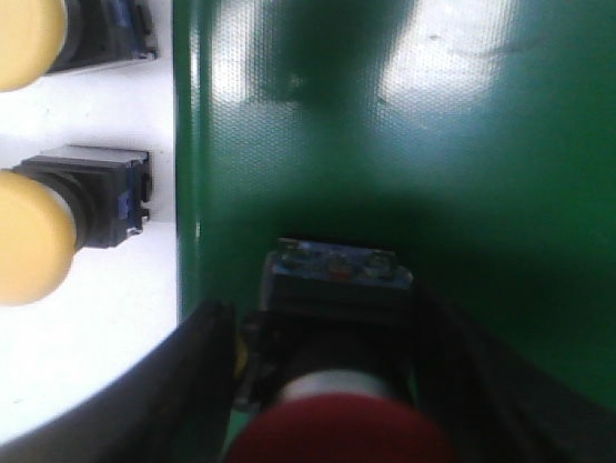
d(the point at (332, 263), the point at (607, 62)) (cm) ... 8.4
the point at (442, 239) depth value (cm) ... 14.8
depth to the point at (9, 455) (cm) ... 6.1
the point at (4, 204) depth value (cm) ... 14.9
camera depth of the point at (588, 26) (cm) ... 12.9
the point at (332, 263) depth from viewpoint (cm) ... 12.3
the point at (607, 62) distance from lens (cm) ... 13.1
